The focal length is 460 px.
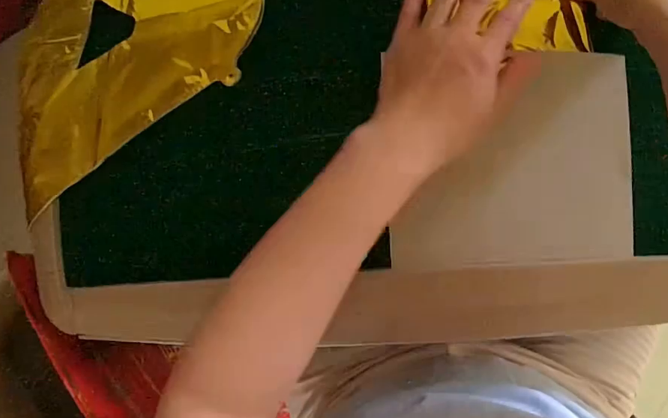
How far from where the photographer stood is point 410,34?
0.283m

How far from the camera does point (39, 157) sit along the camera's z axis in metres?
0.393

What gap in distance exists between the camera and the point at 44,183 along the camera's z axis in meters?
0.390

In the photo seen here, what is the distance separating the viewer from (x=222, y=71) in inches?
14.26

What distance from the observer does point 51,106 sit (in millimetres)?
391

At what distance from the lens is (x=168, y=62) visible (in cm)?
37.1

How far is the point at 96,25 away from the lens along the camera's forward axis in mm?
386

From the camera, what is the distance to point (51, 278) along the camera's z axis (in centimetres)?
38.8
